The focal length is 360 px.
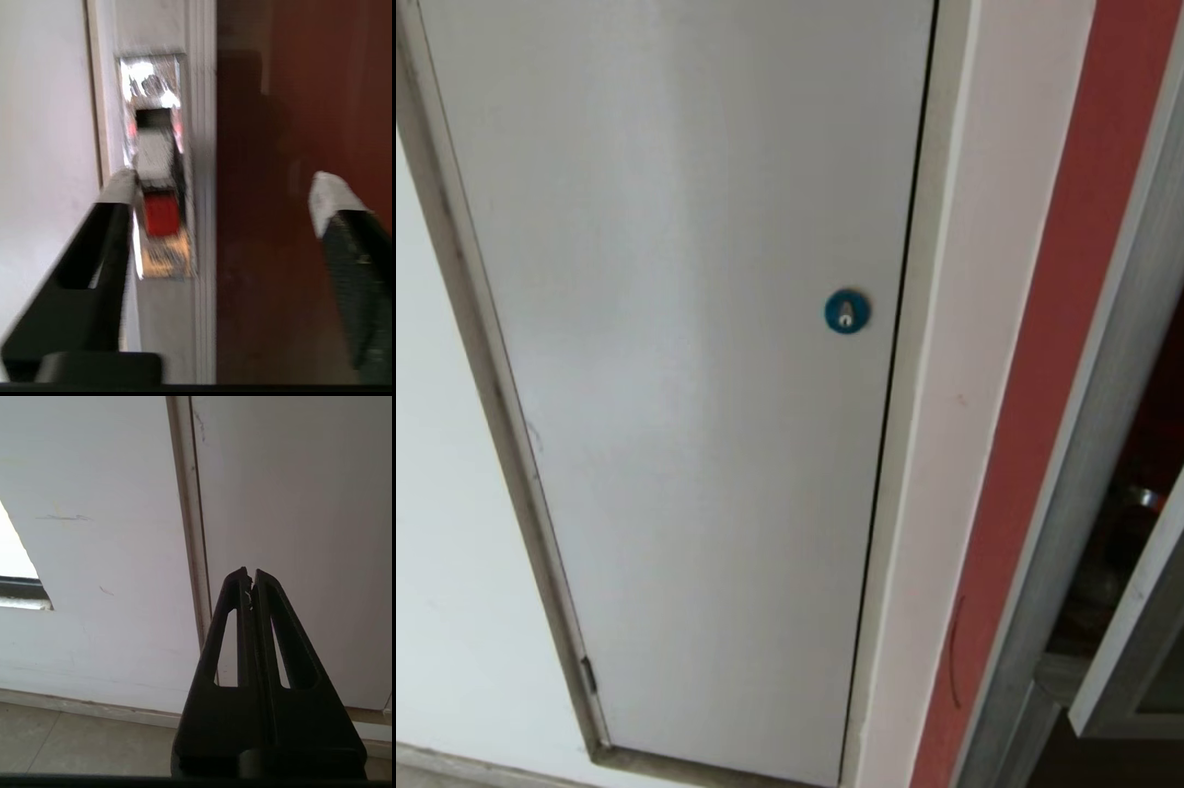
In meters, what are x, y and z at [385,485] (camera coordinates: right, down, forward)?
(0.336, -0.190, 0.611)

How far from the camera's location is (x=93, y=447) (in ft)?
2.176

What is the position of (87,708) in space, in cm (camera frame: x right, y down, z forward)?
(-38.4, 41.2, 128.0)

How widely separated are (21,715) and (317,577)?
3.856ft

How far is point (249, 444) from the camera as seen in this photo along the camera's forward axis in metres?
0.627

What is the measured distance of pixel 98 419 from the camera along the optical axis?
2.064 ft

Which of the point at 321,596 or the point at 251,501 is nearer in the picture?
the point at 251,501

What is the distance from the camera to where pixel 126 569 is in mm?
836

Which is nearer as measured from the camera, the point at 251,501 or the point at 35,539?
the point at 251,501

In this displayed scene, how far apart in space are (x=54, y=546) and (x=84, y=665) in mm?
447

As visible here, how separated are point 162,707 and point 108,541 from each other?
641 mm

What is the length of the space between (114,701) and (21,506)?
722 mm

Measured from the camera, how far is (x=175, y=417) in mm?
615

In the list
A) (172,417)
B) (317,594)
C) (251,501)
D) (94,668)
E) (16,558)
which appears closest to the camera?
(172,417)

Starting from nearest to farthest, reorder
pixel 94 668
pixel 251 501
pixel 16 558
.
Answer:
pixel 251 501 → pixel 16 558 → pixel 94 668

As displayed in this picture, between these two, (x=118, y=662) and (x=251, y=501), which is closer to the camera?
(x=251, y=501)

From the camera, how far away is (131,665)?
1079mm

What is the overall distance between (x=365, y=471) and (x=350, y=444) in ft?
0.186

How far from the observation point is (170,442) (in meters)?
0.626

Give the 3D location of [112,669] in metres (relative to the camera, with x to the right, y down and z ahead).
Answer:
(-0.257, 0.238, 1.113)

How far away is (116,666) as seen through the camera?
1.095 m

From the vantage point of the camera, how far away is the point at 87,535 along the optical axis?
79.6cm

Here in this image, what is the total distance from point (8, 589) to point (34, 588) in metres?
0.082
